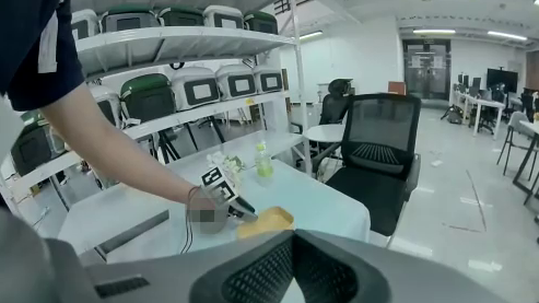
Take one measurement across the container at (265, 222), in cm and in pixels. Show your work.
Actual size ~ 17.1 cm
Edge pixels: (237, 227), (292, 216)
Size in the image = sqrt((292 - 237)**2 + (227 - 216)**2) = 56 px
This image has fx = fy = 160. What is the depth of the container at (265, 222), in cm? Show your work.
Distance = focal length * actual size / size in the image = 160 * 17.1 / 56 = 48.9 cm
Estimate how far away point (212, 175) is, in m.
0.383
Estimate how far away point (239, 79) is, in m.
1.077
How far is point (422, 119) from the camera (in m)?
3.621
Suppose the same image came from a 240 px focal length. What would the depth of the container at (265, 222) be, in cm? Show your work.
Distance = focal length * actual size / size in the image = 240 * 17.1 / 56 = 73.3 cm
